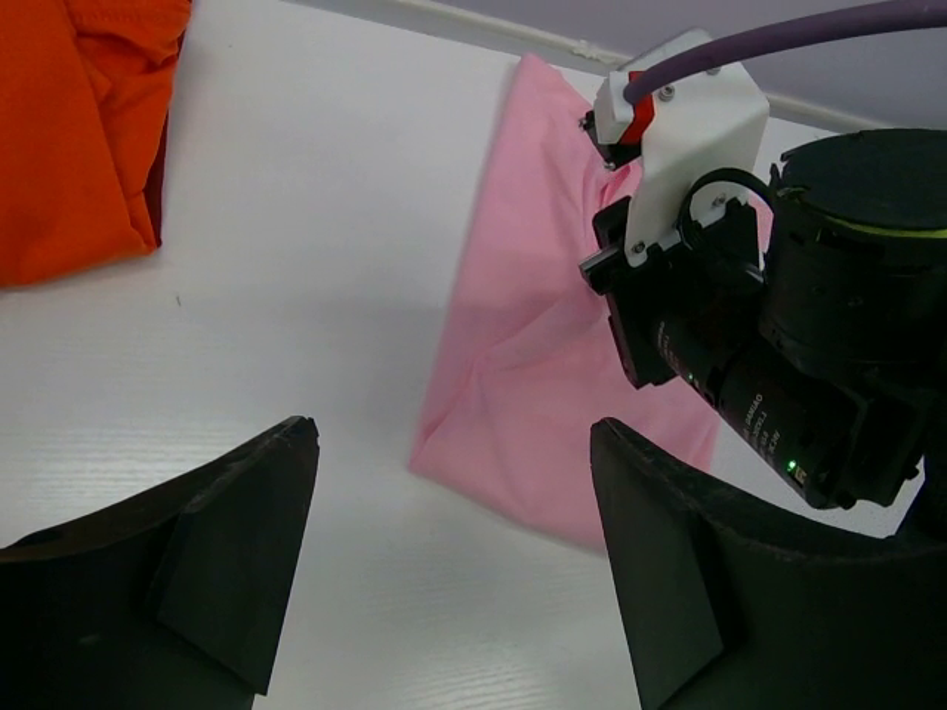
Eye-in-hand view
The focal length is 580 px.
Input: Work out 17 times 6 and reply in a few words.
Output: It is 102
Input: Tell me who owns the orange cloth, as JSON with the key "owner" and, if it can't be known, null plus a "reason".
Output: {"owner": null, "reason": "The photo can't show who owns the cloth."}
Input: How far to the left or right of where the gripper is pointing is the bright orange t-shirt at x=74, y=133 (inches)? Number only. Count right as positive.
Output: -8.4
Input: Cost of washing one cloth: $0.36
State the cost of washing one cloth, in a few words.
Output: $0.36 per cloth
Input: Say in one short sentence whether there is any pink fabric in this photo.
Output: Yes, there is pink fabric in the photo.
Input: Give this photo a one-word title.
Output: Laundry
